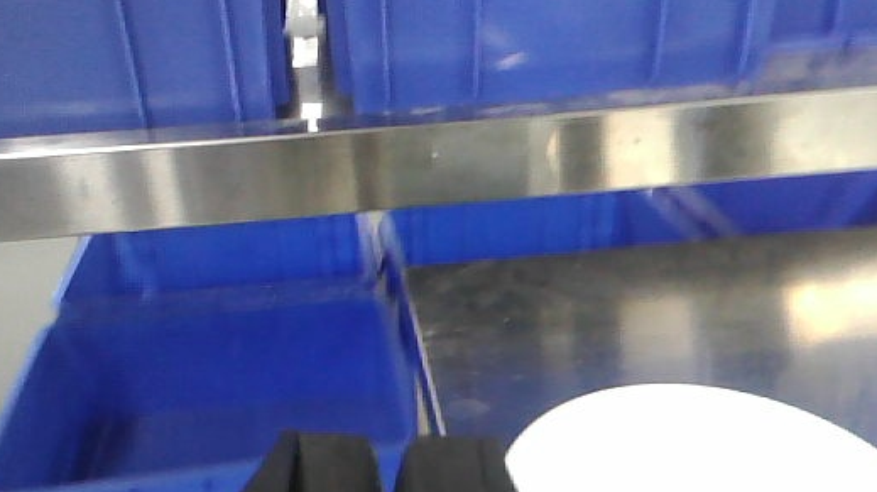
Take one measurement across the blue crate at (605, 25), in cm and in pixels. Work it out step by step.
Physical size: about 33.0 cm
Endpoints: (328, 25), (769, 25)
Size in the image = 769 - 328 = 441 px
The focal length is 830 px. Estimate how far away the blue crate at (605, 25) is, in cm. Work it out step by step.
Depth = focal length * physical size / size in the image = 830 * 33.0 / 441 = 62.1 cm
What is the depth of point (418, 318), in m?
0.549
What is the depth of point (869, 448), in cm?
38.4
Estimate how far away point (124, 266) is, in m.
1.287
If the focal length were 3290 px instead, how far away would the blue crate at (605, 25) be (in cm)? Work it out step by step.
Depth = focal length * physical size / size in the image = 3290 * 33.0 / 441 = 246.2 cm
